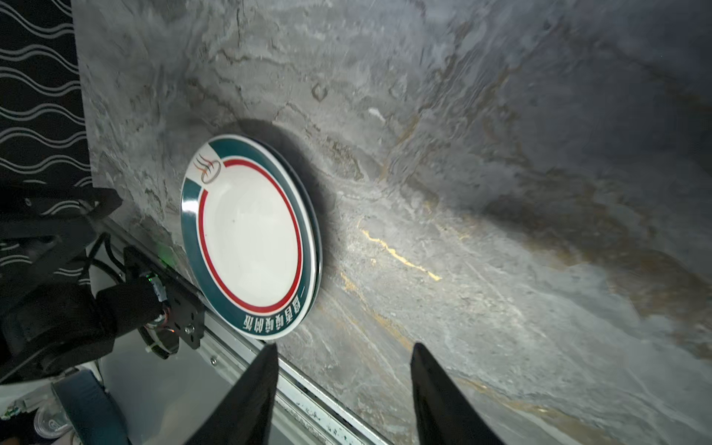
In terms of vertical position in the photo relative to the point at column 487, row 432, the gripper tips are further up.
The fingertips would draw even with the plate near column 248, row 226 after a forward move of 151 millimetres.
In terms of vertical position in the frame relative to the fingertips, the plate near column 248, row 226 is further up.
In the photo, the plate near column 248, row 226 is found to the left of the gripper.
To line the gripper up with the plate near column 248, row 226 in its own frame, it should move 90 millimetres to the left and 30 millimetres down.
